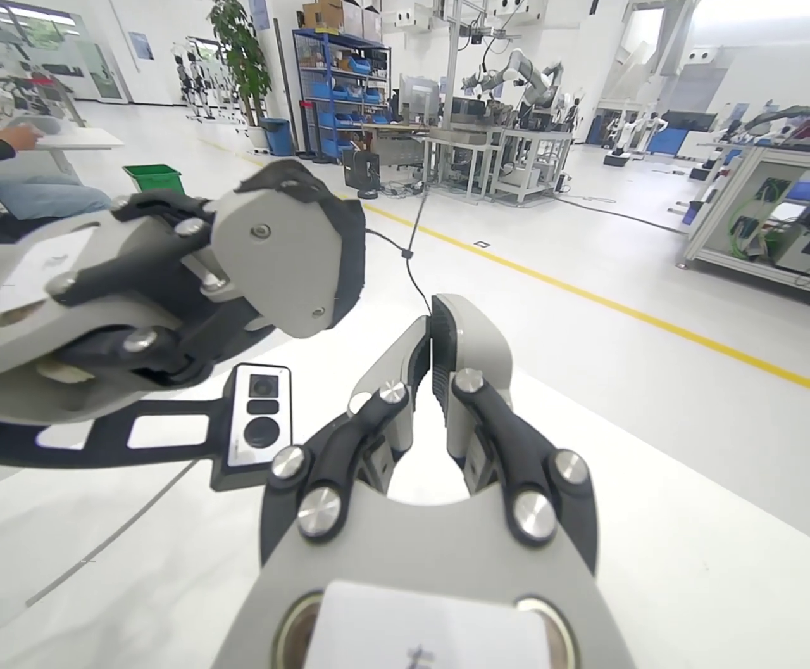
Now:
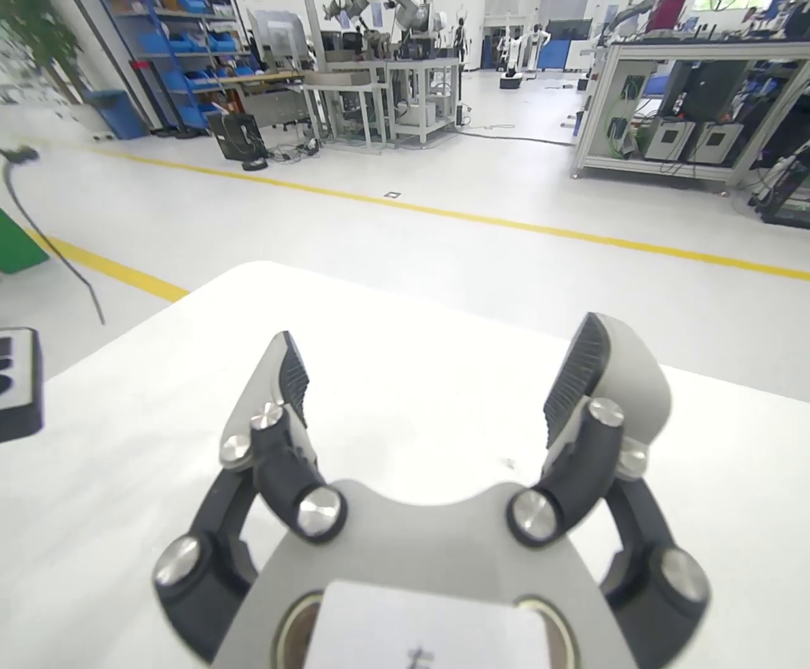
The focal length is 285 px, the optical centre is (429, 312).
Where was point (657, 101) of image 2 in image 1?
[799, 207]
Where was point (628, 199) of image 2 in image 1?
[748, 305]
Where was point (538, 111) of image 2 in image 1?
[642, 192]
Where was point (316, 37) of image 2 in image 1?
[448, 101]
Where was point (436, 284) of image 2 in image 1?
[512, 344]
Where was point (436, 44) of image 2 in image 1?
[554, 119]
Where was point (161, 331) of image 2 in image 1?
[313, 352]
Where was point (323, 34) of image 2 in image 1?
[454, 99]
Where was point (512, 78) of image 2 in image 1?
[619, 157]
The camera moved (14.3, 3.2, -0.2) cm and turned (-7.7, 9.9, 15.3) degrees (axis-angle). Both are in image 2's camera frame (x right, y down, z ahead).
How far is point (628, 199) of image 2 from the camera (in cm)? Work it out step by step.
In image 1: (748, 305)
Lens distortion: small
Without the rotation = (748, 305) rotated by (7.7, -9.9, -15.3) degrees = (646, 203)
Disparity in x = 646 - 628 = 18 px
Pixels from centre = 646 - 429 = 217 px
Depth = (focal length · move right - pixels from centre · move ahead) / disparity = (285 · 14.3 - 217 · (-0.2)) / 18 = (4075.5 - (-43.4)) / 18 = 4118.9 / 18 = 228.8 cm
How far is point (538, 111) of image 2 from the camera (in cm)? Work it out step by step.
In image 1: (642, 192)
Lens distortion: small
Without the rotation = (642, 192) rotated by (7.7, -9.9, -15.3) degrees = (545, 113)
Disparity in x = 545 - 538 = 7 px, too small to triangulate
Estimated depth ≈ 483.2 cm
